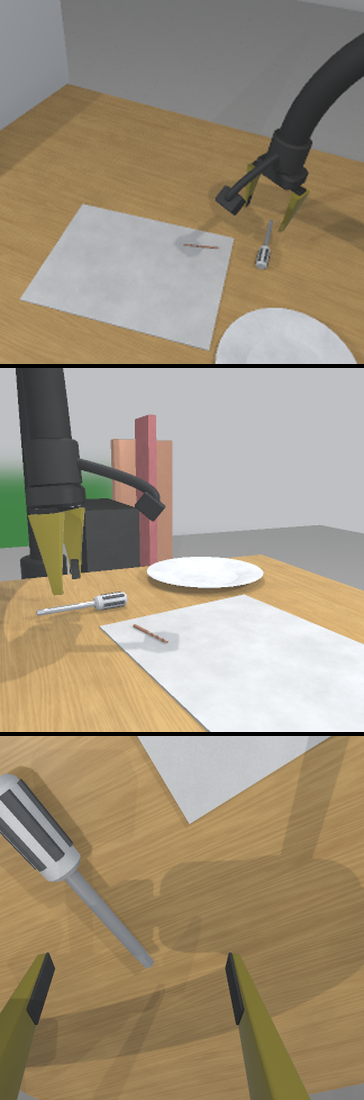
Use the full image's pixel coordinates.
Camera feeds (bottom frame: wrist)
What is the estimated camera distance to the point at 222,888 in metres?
0.178

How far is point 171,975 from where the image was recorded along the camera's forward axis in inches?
8.72

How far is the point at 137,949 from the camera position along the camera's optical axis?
18.1 cm

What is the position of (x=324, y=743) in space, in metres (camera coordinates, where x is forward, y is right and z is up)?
(0.136, 0.061, 0.075)

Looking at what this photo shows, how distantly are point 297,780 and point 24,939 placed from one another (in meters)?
0.176

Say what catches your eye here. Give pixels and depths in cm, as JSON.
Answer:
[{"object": "screwdriver", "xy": [47, 848], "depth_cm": 12.8}]

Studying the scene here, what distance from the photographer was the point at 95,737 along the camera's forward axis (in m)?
0.123

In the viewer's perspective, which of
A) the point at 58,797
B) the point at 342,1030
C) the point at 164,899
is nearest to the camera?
the point at 58,797

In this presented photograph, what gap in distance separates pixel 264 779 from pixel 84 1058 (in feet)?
0.916

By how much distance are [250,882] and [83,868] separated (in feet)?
0.308

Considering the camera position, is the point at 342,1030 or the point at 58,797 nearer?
the point at 58,797

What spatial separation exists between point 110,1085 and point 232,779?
0.328 metres

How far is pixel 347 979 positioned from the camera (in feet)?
0.806

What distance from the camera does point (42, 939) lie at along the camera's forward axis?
0.612 ft

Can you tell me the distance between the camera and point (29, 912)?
0.567 feet

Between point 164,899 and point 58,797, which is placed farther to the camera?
point 164,899

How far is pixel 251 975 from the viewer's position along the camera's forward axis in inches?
9.06

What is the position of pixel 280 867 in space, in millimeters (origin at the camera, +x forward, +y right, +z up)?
(173, 55, 28)
